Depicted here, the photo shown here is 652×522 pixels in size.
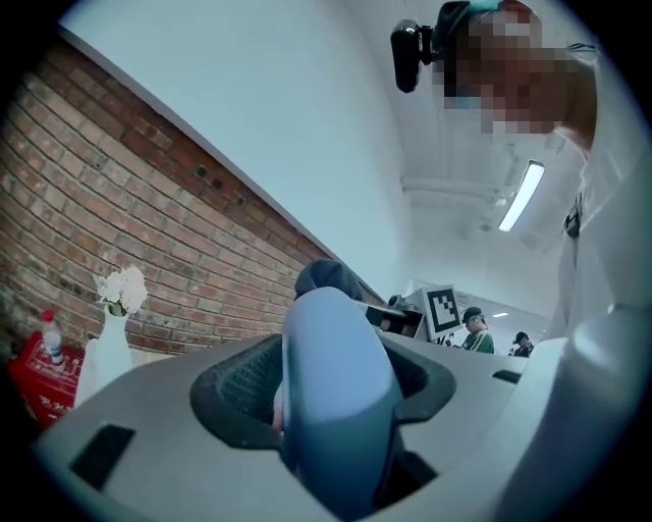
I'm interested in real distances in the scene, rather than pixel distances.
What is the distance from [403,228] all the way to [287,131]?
7.929 ft

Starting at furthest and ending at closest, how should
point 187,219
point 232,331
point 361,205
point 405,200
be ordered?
point 405,200, point 361,205, point 232,331, point 187,219

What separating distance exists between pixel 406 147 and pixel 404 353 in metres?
2.55

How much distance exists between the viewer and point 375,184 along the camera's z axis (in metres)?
1.29

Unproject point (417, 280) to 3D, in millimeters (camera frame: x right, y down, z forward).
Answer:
(2362, 555, 3645)

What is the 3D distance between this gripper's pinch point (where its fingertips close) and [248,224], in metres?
0.72

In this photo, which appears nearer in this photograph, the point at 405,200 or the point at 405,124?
the point at 405,124

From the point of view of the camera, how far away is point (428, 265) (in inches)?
127.39

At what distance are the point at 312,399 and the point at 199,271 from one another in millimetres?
712

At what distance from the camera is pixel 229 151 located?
40.8cm

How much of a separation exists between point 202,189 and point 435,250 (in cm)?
375.4

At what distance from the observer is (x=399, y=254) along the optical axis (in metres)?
2.58

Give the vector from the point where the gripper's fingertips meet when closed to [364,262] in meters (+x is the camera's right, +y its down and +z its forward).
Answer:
(0.353, -0.025, 1.327)

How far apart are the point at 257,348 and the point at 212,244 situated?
66.5cm

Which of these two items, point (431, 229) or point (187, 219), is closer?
point (187, 219)

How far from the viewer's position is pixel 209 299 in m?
0.60

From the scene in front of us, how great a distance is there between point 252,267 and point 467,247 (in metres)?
3.65

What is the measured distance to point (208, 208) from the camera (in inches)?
20.48

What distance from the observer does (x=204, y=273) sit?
1.845 ft

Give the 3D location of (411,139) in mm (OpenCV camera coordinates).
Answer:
(1123, -1598, 1579)

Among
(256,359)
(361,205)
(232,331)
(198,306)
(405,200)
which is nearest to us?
(256,359)

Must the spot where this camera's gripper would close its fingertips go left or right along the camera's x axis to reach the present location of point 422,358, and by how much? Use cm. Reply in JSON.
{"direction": "right", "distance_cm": 4.5}

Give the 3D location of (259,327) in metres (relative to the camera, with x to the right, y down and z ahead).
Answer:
(-0.407, 0.416, 0.850)

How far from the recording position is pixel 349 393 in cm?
6.6

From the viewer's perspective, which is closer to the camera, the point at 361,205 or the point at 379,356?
the point at 379,356

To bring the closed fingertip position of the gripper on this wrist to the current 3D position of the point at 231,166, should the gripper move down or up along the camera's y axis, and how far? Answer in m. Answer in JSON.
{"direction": "up", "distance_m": 0.396}

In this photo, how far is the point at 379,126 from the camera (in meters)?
1.16
